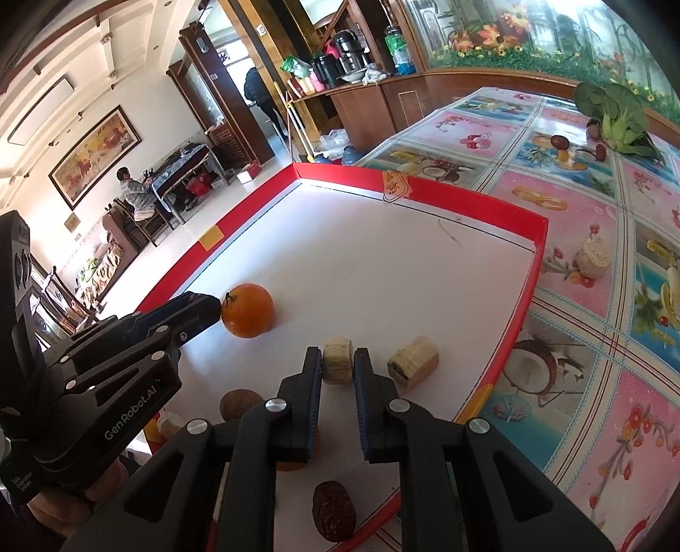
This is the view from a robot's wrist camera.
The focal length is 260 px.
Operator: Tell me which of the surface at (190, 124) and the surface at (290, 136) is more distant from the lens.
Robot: The surface at (190, 124)
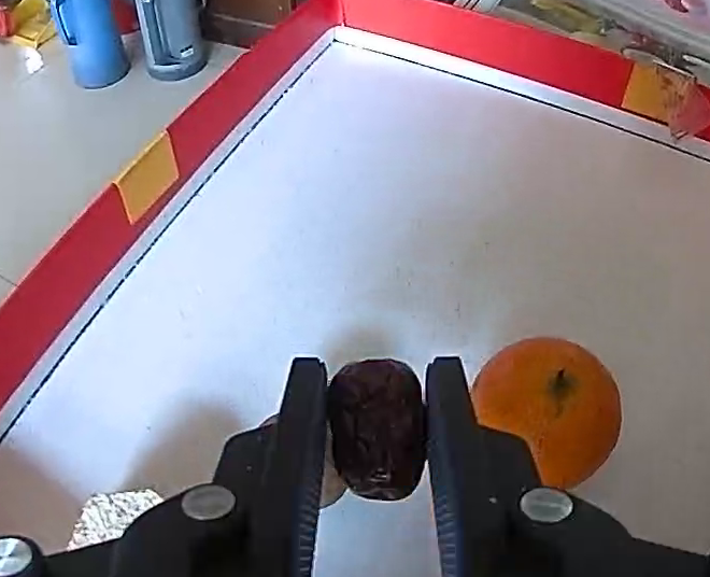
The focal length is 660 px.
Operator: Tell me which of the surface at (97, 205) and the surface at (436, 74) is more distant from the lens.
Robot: The surface at (436, 74)
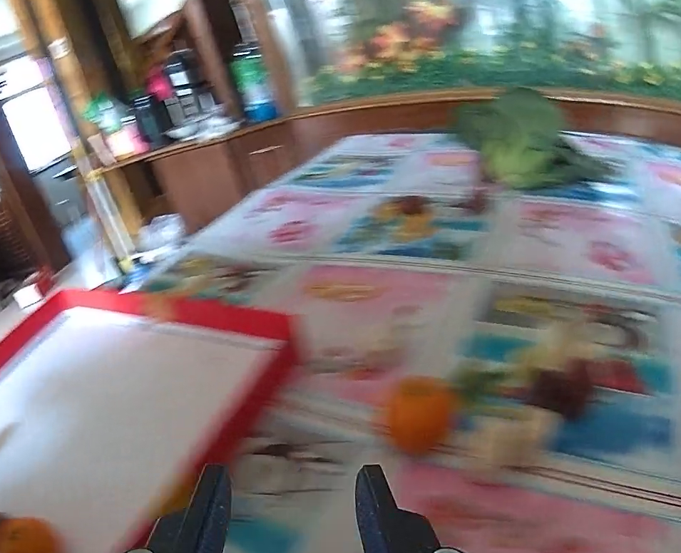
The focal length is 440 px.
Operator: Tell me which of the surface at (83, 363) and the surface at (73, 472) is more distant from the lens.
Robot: The surface at (83, 363)
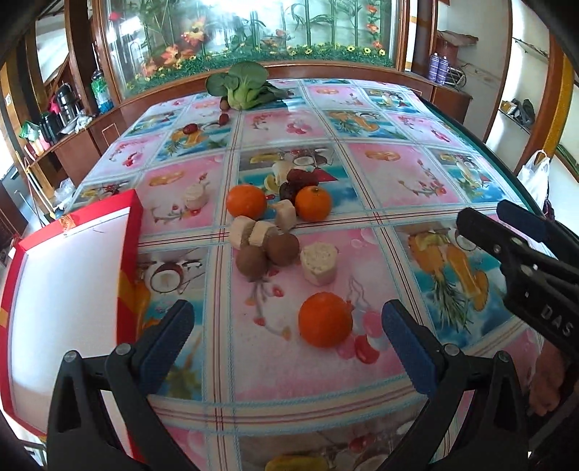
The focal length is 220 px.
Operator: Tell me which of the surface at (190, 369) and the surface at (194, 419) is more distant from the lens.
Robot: The surface at (190, 369)
